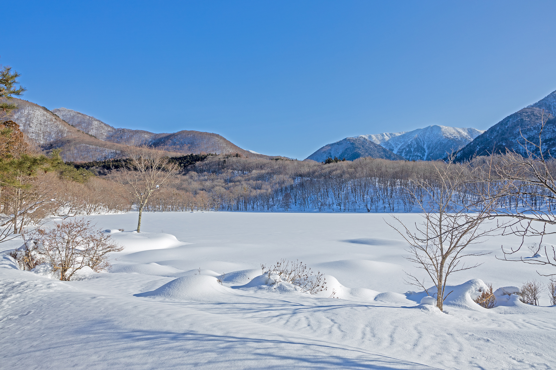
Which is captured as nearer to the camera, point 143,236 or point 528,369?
point 528,369

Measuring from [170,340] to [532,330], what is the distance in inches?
251

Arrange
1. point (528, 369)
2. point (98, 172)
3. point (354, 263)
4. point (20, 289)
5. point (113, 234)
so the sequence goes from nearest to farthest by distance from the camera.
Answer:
point (528, 369), point (20, 289), point (354, 263), point (113, 234), point (98, 172)

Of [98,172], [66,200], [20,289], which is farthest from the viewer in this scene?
[98,172]

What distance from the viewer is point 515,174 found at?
4254 mm

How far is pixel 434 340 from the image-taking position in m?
4.54

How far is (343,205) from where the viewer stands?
73000 mm

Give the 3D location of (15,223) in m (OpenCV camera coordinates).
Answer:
(-8.86, 1.31, 9.00)

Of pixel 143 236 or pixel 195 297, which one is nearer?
pixel 195 297

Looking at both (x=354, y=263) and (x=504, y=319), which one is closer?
(x=504, y=319)

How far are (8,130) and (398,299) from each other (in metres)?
14.4

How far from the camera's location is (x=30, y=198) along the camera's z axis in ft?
41.4

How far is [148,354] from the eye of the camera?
3174 millimetres

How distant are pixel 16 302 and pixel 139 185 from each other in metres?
21.1

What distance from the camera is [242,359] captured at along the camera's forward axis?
3.05 meters

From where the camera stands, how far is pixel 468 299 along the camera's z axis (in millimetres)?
7375

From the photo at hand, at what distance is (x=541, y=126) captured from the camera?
12.6 feet

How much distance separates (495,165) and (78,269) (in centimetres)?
1155

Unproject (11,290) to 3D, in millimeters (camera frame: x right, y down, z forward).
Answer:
(-5589, 2219, 5594)

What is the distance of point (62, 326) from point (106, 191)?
53.2m

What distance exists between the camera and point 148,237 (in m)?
17.7

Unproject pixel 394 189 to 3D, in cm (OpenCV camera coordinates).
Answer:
(3057, 131, 6981)

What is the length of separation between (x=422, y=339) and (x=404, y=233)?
69.2 ft
